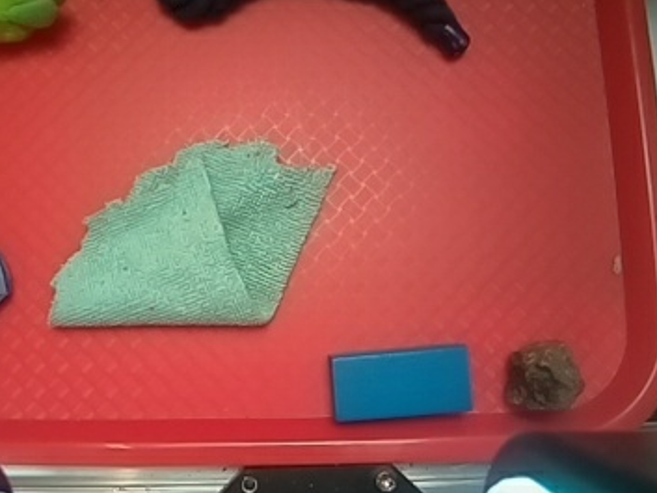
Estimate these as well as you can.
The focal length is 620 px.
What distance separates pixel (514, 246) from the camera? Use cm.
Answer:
Around 30.5 centimetres.
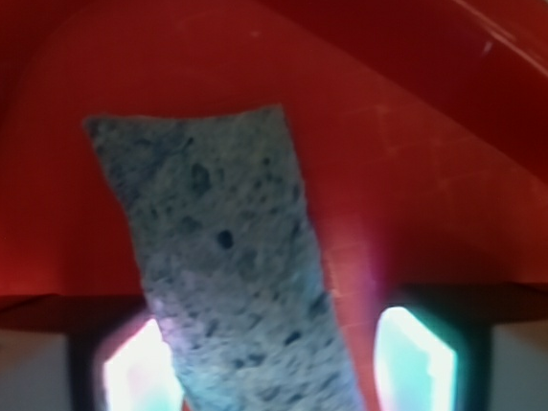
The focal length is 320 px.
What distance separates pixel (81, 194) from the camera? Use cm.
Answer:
Around 6.8 centimetres.
